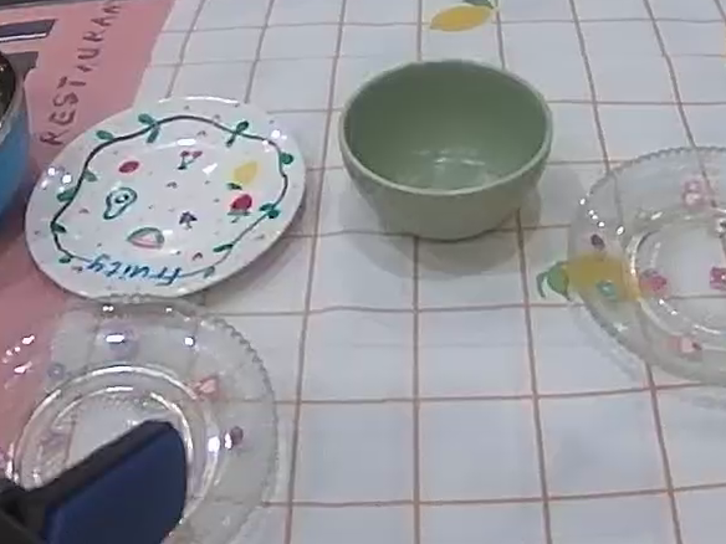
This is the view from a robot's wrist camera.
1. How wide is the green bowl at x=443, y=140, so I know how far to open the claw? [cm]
~9.7 cm
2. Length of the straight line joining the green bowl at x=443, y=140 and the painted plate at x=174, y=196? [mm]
~142 mm
